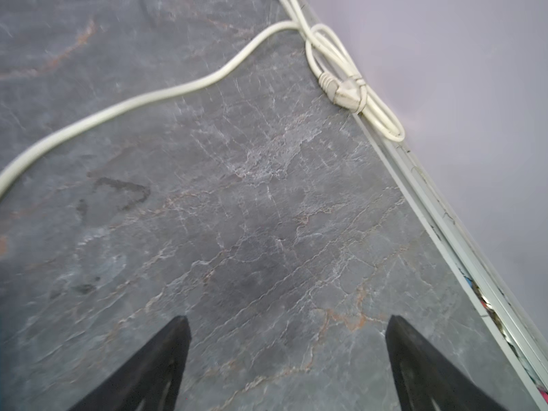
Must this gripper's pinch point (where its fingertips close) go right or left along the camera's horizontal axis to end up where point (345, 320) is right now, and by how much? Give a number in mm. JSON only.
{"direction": "right", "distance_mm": 50}

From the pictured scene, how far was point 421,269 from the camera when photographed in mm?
192

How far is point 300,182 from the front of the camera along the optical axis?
0.685ft

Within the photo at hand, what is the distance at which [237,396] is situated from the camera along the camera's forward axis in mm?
151

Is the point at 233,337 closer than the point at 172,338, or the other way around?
the point at 172,338

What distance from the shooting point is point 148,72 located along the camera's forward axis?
233 millimetres

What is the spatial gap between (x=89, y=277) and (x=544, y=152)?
33.4cm

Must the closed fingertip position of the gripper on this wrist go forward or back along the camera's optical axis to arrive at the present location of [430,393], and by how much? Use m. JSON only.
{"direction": "back", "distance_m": 0.024}

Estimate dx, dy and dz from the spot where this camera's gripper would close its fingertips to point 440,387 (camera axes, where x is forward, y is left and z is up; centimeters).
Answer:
(-2.9, -4.5, -0.2)

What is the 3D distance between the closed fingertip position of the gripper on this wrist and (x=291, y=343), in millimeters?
80

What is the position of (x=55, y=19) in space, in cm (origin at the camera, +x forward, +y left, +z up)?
(24.4, 22.3, 17.9)

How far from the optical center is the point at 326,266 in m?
0.184

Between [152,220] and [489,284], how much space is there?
290mm

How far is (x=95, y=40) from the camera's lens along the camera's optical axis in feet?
0.786

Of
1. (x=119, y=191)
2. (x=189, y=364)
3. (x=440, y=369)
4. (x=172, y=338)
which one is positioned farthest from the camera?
(x=119, y=191)

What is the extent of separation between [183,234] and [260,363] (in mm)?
102

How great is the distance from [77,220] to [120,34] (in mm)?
193

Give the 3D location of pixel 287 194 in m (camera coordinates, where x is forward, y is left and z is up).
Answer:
(0.203, -0.012, 0.009)

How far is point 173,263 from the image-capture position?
174 millimetres

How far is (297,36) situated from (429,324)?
314mm

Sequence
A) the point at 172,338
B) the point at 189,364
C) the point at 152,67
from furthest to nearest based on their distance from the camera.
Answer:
1. the point at 152,67
2. the point at 189,364
3. the point at 172,338

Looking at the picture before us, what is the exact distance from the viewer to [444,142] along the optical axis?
213 millimetres

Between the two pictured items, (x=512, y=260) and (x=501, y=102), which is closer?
(x=501, y=102)

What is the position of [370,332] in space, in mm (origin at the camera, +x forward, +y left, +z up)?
(171, -72, -88)

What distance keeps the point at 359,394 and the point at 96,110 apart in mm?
298

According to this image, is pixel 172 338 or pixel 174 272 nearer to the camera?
pixel 172 338

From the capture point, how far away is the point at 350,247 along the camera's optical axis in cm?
19.2
